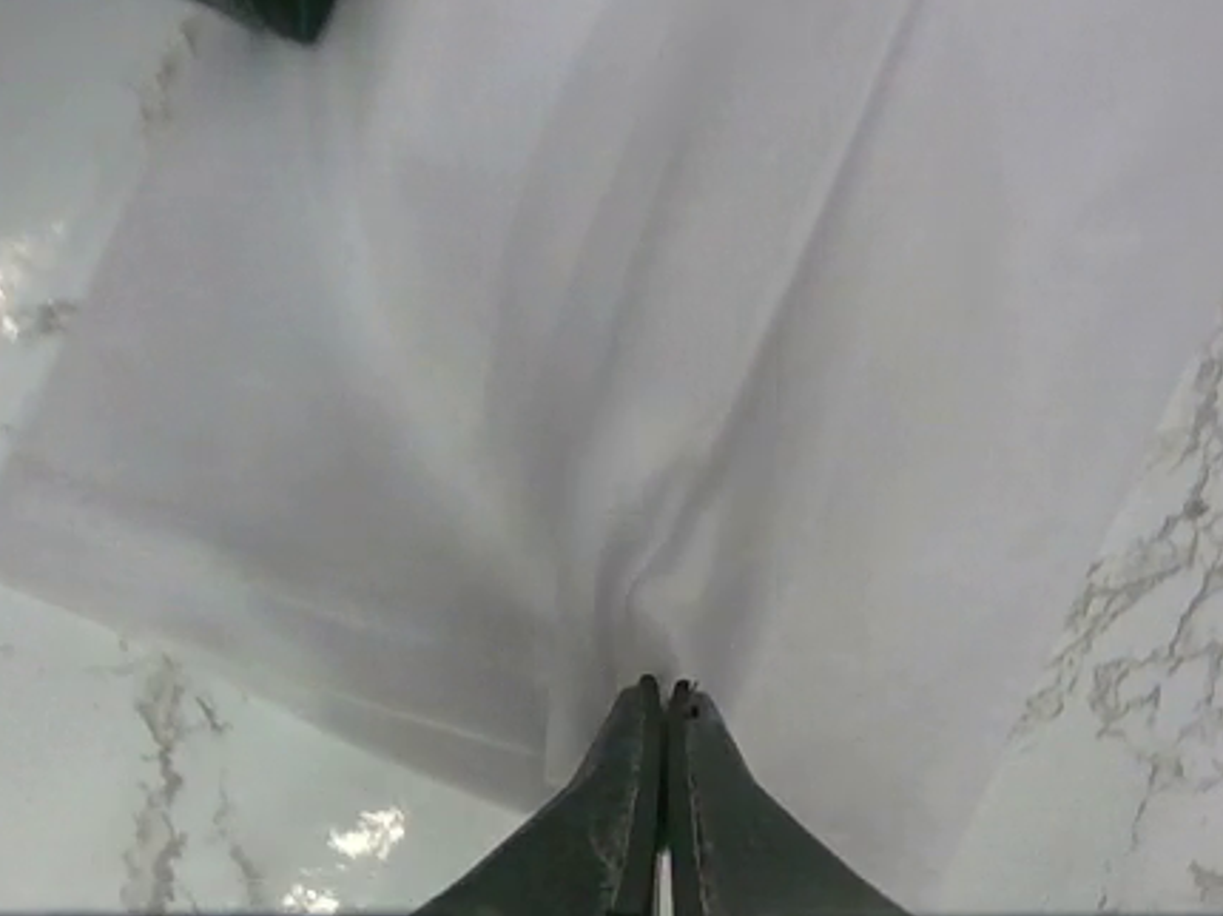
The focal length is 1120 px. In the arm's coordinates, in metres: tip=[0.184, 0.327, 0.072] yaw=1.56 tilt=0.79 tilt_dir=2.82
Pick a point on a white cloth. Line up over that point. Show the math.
White cloth: pixel (701, 291)
Where the gripper would land: (575, 638)
Gap right in the picture ≈ 0.024 m
Gap up in the picture ≈ 0.062 m
Picture right, in the arm's axes = (cos(yaw), sin(yaw)) = (cos(1.56), sin(1.56)) = (0.011, 1.000)
Picture up, in the arm's axes = (-sin(yaw), cos(yaw)) = (-1.000, 0.011)
Move = gap right · picture right + gap up · picture up = 0.024 · (0.011, 1.000) + 0.062 · (-1.000, 0.011) = (-0.062, 0.025) m
Goal = tip + move = (0.184, 0.327) + (-0.062, 0.025) = (0.122, 0.352) m
Distance to move = √((-0.062)² + 0.025²) = 0.067 m
Already lined up (within 0.02 m)? 0.067 ≥ 0.02, so no
